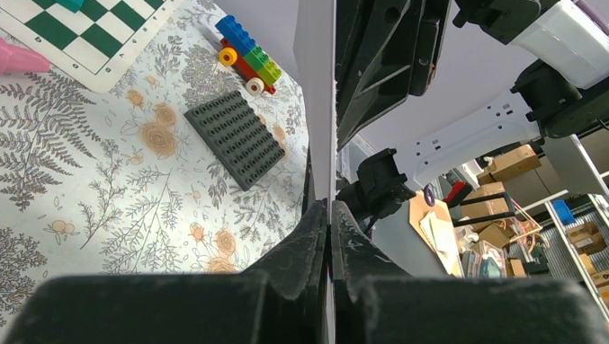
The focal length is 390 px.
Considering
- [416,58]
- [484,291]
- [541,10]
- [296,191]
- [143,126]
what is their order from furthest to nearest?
[296,191], [143,126], [541,10], [416,58], [484,291]

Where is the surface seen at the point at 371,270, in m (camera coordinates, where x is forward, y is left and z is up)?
(0.081, -0.014, -0.021)

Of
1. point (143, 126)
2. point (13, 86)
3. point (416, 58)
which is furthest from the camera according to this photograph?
point (143, 126)

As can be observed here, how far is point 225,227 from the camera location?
0.469 metres

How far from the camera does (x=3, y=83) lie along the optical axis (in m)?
0.356

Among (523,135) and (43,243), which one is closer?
(43,243)

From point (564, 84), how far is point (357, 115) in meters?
0.375

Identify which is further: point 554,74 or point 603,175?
point 603,175

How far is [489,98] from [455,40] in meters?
0.177

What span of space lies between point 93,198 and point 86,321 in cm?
37.5

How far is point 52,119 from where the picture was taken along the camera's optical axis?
37.3 cm

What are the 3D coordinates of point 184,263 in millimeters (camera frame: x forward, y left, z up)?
(405, 120, -93)

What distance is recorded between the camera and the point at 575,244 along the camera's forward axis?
3.665 meters

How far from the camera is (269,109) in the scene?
67.8 centimetres

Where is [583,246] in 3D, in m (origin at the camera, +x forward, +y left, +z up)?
(3.605, -2.755, -0.741)

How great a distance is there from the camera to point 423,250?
89.4 centimetres

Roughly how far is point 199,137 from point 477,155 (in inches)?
14.86

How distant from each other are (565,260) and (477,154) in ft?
13.308

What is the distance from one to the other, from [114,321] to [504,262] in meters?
3.782

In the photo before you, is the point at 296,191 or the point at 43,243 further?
the point at 296,191

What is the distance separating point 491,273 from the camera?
2888 millimetres

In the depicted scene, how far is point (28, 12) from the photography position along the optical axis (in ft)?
1.334

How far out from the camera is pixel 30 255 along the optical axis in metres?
0.308
